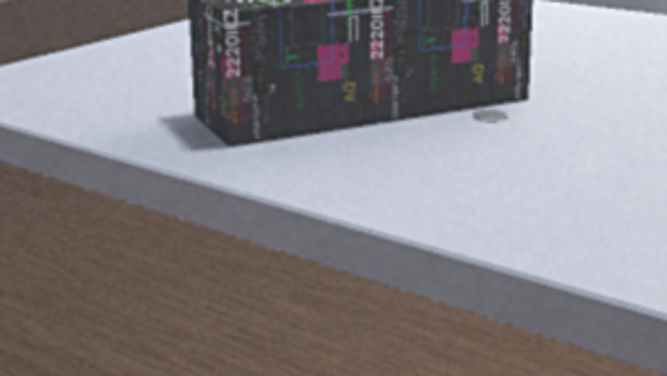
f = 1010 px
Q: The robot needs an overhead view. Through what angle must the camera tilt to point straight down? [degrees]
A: Around 68°
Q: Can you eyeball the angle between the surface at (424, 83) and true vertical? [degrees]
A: Around 0°
